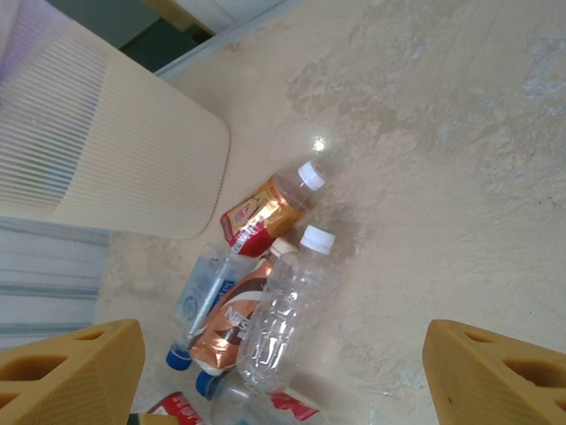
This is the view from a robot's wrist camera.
1. How far ahead of the fingertips, in the direction they point, is the white cap @ 317,239? I need it in mm. Leave out the unit.
220
2. If the jaws kept going straight ahead, would they pass within 51 mm of the white cap @ 317,239? Return a boolean.
false
